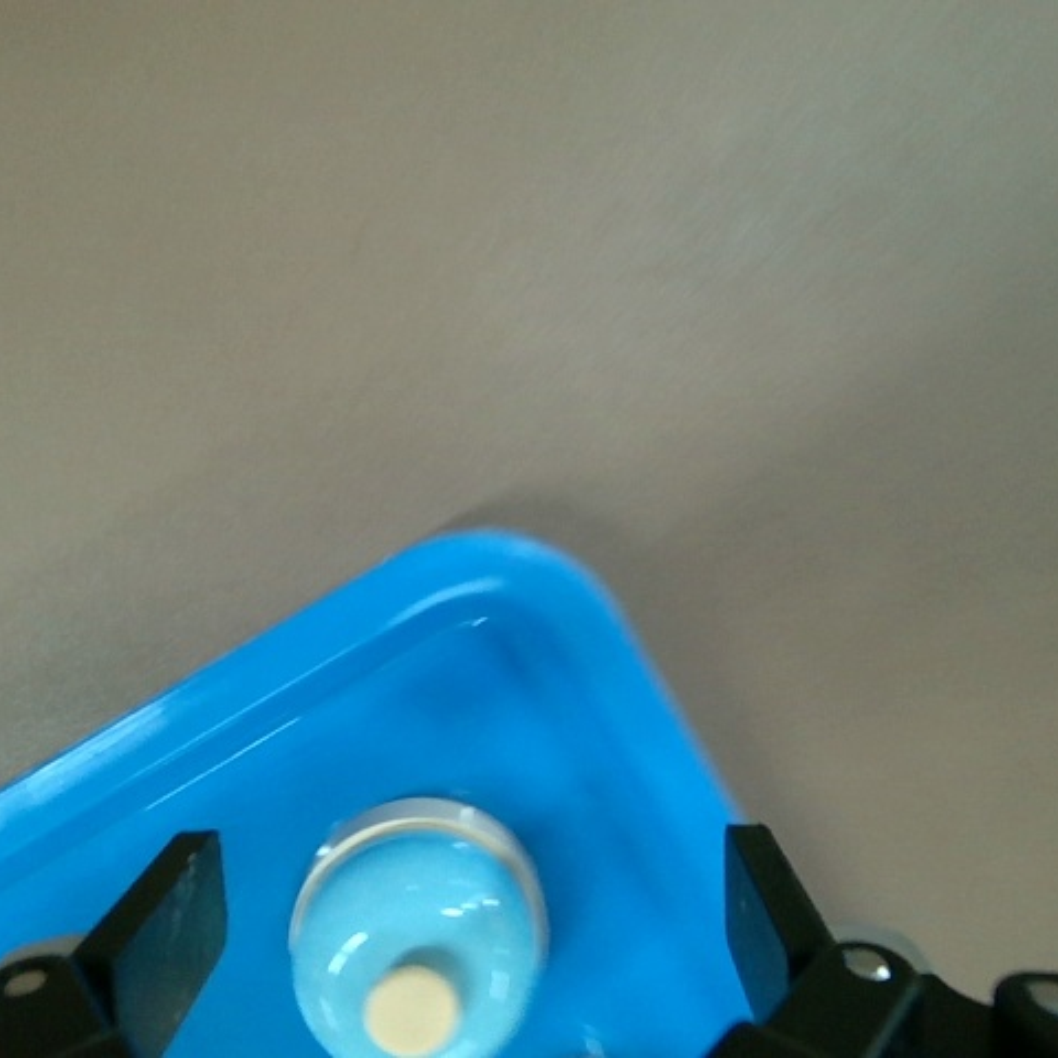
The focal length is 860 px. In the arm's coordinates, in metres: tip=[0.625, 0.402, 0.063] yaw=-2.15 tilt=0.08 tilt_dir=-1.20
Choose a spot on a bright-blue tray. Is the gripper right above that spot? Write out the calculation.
Bright-blue tray: at (472, 673)
Spot straight below the gripper: (475, 746)
Offset right in the picture ≈ 0.000 m
Offset up in the picture ≈ 0.019 m
Picture right, in the arm's axes = (cos(yaw), sin(yaw)) = (cos(-2.15), sin(-2.15)) = (-0.547, -0.837)
Picture up, in the arm's axes = (-sin(yaw), cos(yaw)) = (0.837, -0.547)
Move = offset right × picture right + offset up × picture up = 0.000 × (-0.547, -0.837) + 0.019 × (0.837, -0.547) = (0.016, -0.010) m
New position = tip + move = (0.625, 0.402) + (0.016, -0.010) = (0.641, 0.392) m
Distance to move = √(0.016² + (-0.010)²) = 0.019 m
Lined up (within 0.02 m)? 0.019 < 0.02, so yes
